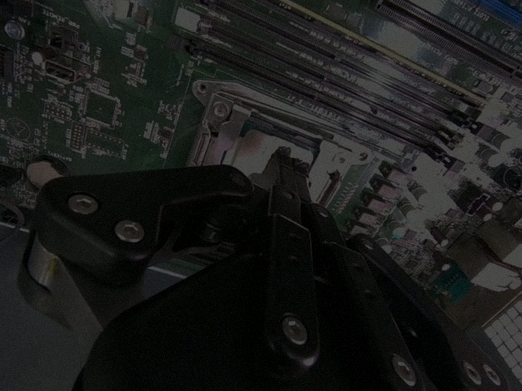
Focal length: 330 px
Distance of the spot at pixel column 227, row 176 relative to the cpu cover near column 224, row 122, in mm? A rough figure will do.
approx 62 mm

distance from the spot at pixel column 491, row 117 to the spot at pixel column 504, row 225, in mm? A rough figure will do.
About 80 mm, straight-line.

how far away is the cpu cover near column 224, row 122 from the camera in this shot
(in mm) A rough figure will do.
The camera is 164 mm from the cpu cover near column 224, row 122.

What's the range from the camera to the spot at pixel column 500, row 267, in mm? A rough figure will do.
Close to 185 mm.

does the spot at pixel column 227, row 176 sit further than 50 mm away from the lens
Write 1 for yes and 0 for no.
1

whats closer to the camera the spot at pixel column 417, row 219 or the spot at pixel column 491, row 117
It looks like the spot at pixel column 491, row 117 is nearer.

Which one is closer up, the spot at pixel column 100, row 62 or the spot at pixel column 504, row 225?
It's the spot at pixel column 100, row 62.

